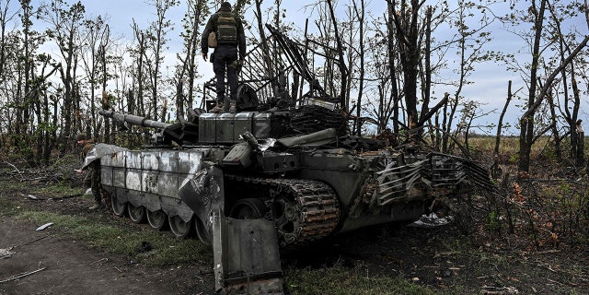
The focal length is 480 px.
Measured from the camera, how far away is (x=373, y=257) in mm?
7117

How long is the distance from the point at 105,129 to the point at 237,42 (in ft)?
56.7

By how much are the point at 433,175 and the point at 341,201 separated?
1366 mm

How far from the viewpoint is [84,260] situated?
24.4 feet

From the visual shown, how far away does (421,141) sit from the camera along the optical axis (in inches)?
354

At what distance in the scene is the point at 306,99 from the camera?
8.45 m

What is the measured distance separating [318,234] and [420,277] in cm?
142

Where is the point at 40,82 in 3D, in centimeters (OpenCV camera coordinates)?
(-1070, -273, 2031)

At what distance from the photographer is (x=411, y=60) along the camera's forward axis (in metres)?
11.3

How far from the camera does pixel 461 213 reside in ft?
24.9

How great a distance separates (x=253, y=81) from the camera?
32.1 ft

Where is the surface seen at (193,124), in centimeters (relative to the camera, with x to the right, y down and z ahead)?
(-204, -46, 977)

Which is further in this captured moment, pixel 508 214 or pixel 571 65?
pixel 571 65

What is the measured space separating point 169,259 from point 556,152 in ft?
52.9

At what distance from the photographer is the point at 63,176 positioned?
16531mm

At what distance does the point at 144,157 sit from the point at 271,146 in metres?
4.02

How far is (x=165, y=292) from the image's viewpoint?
588cm

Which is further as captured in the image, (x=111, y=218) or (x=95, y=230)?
(x=111, y=218)

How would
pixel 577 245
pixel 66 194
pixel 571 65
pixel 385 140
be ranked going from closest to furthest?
1. pixel 577 245
2. pixel 385 140
3. pixel 66 194
4. pixel 571 65

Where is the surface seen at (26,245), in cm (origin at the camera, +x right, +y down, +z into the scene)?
(-470, 172, 846)

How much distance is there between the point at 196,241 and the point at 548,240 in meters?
5.68

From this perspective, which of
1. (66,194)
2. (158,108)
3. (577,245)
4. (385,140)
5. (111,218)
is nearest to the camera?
(577,245)
